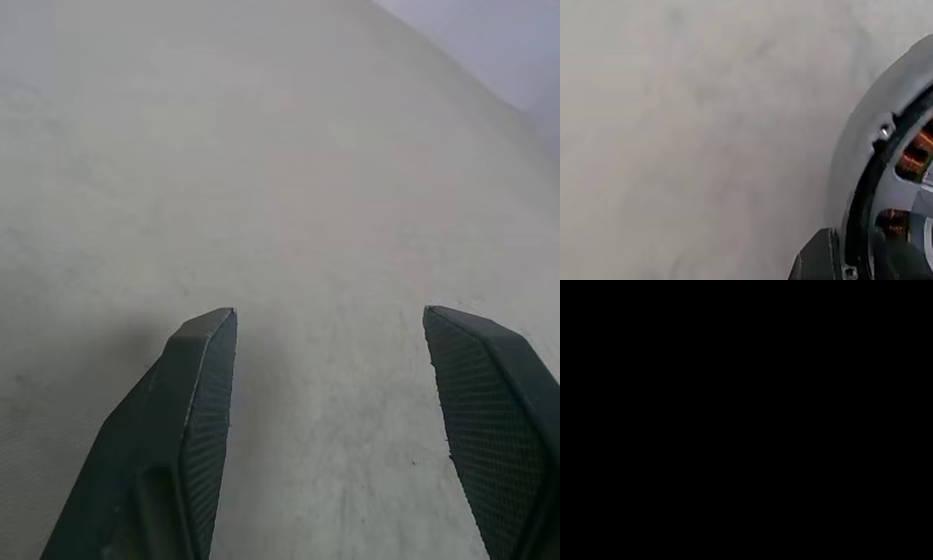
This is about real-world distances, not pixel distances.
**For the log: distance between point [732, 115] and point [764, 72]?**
Approx. 1.4 centimetres.

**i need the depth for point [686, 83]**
Approx. 12.6 centimetres.

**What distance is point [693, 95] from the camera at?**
Approx. 12.6 centimetres.

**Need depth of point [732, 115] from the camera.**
Approx. 12.6 centimetres.

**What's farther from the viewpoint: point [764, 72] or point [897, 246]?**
Point [764, 72].

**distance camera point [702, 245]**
Approx. 12.0 centimetres.

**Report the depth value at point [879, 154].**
Approx. 9.1 centimetres.

